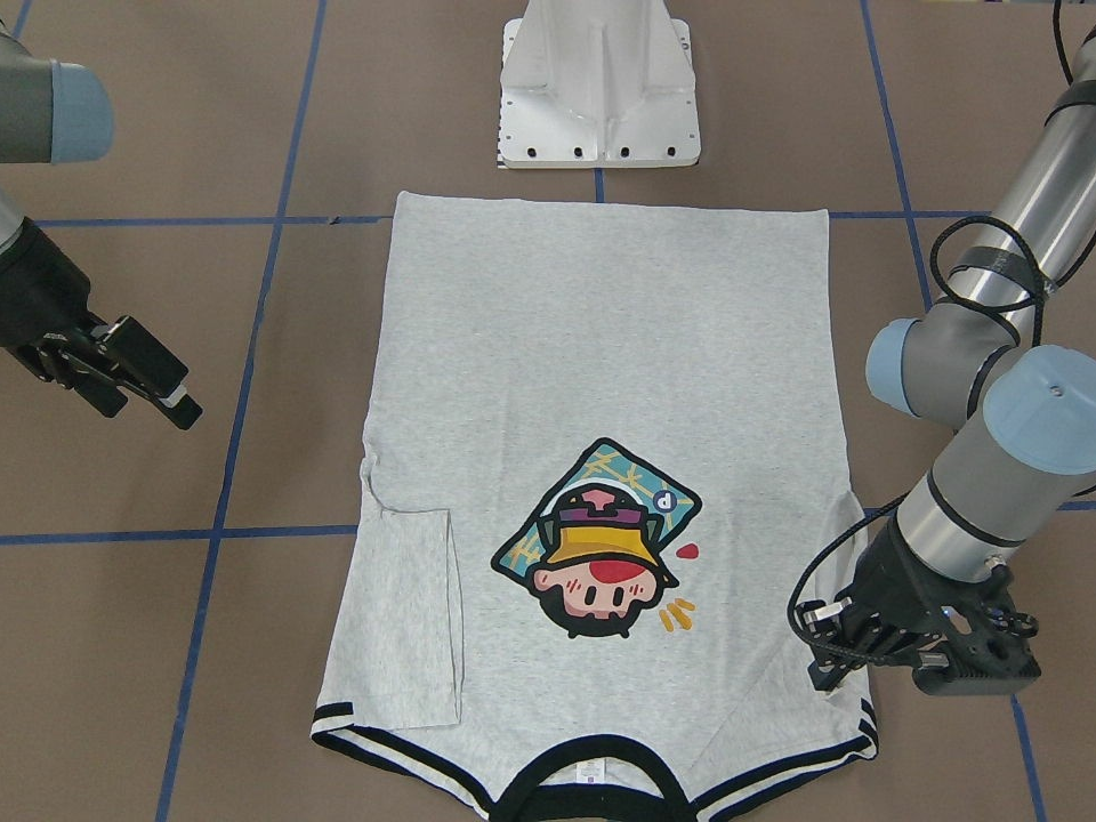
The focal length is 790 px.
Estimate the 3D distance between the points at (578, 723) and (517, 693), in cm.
6.5
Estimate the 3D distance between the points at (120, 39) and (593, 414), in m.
0.867
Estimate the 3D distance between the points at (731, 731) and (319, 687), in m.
0.394
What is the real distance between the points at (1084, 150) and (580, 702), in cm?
65.4
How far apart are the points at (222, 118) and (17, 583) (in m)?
0.621
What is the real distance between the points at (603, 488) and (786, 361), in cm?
26.4
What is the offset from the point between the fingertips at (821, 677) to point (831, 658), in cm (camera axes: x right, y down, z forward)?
0.0, -2.8, -3.8
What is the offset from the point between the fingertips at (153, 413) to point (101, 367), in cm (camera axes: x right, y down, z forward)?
1.1, -3.3, -7.6
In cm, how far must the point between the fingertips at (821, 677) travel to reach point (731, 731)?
13.7
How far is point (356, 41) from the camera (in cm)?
111.5
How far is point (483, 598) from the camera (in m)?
0.791
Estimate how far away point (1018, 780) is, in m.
0.744
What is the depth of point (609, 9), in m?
0.897
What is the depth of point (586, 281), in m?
0.958
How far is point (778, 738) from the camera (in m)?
0.750
